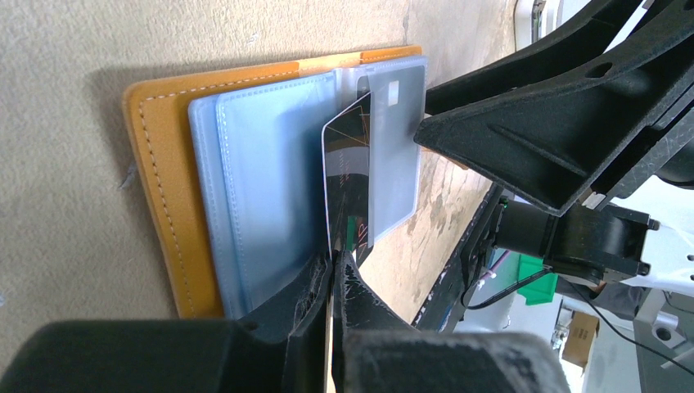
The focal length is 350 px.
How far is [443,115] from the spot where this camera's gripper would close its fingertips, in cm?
8.8

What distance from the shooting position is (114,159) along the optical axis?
0.084m

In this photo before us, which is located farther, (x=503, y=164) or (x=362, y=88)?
(x=503, y=164)

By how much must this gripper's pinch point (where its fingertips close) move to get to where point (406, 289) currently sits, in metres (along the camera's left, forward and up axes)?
(-0.050, 0.127, -0.045)

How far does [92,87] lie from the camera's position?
7.7cm

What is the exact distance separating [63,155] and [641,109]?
0.629ft

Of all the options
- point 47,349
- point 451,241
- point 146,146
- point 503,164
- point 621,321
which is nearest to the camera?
point 47,349

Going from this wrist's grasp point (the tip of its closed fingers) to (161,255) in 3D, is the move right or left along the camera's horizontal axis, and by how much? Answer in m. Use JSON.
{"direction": "left", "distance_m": 0.047}

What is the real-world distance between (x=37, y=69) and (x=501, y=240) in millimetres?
443

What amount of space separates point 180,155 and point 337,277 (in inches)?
2.24

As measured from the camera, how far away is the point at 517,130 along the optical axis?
0.164 metres

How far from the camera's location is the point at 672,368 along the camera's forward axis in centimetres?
70.7

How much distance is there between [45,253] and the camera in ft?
0.254

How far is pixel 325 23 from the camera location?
0.133m

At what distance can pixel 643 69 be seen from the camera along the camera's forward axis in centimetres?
13.4

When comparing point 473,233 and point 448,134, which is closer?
point 448,134

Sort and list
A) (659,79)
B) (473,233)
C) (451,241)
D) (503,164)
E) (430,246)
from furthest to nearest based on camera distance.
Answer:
(473,233) > (451,241) > (430,246) > (503,164) > (659,79)

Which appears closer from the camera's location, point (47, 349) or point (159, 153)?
point (47, 349)

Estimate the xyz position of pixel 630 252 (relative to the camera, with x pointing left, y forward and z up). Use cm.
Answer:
(-27.7, 34.5, -5.2)

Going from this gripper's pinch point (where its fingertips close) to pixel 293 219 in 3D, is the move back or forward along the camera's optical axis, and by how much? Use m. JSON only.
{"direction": "back", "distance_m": 0.020}

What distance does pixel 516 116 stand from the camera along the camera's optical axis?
16.0 centimetres

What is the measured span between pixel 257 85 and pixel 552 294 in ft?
2.975

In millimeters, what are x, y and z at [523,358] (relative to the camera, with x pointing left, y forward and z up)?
(-15, 31, -14)

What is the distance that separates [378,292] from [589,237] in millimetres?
260

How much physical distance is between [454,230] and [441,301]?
2.92 inches

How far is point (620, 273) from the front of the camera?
342mm

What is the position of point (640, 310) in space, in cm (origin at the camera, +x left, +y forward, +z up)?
(-62.8, 75.8, -24.1)
